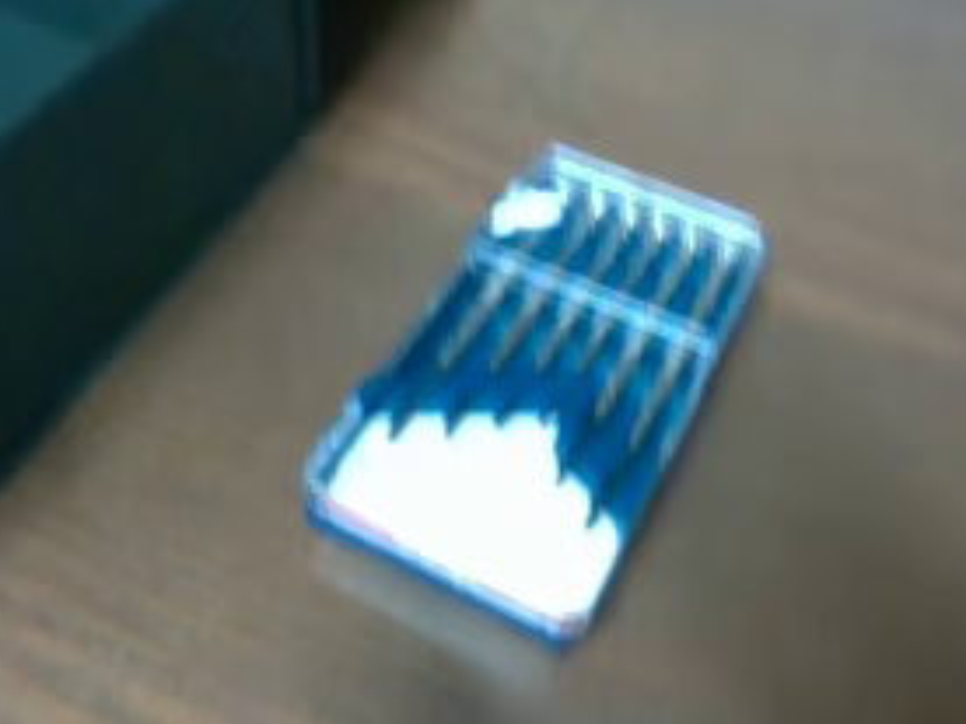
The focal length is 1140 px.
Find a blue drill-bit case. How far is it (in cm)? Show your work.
Position in the image: (498, 445)
Edge pixels: (426, 316), (679, 443)
Size in pixels = sqrt((679 - 426)^2 + (443 - 316)^2) = 283 px
Physical size: about 7.0 cm
Distance = focal length * physical size / size in pixels = 1140 * 7.0 / 283 = 28.2 cm
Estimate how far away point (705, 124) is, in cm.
36.2
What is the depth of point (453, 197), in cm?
33.3
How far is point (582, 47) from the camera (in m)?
0.39
